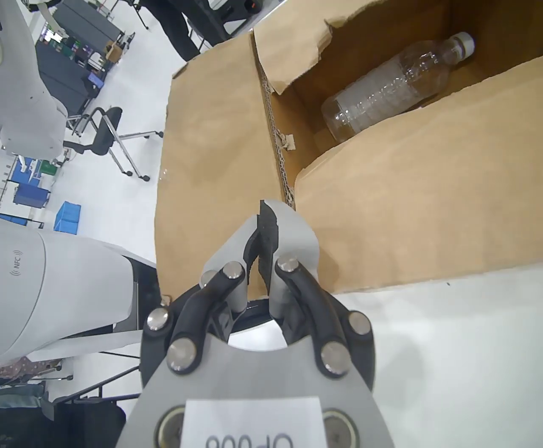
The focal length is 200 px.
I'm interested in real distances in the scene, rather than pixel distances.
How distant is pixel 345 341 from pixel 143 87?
11.203 feet

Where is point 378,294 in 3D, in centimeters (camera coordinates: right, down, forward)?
(13.4, 9.2, 23.1)

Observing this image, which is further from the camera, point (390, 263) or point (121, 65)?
point (121, 65)

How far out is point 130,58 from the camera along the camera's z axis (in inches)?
124.28

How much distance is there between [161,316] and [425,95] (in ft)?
1.128

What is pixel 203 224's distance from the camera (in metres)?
0.172

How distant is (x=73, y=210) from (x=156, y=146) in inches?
67.46

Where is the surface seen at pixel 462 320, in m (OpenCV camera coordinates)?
(0.196, 0.103, 0.183)

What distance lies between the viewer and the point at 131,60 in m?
3.093

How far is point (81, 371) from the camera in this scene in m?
1.804

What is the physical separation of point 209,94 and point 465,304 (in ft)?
1.126

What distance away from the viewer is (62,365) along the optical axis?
201.1 cm

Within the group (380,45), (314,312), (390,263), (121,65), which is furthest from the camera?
(121,65)

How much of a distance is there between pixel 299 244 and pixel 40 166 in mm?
6047

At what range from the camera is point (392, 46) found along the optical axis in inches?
8.90

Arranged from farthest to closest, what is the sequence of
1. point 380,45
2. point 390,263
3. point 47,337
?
point 47,337 → point 380,45 → point 390,263

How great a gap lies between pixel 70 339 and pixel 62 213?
3.150m

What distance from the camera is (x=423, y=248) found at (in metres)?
0.096

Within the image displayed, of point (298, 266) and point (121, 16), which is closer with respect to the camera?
point (298, 266)

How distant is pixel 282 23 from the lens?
0.199 m

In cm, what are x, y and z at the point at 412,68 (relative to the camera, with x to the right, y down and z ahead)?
(17.8, -17.5, 22.5)

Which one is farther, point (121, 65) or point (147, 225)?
point (121, 65)

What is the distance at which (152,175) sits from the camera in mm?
1891
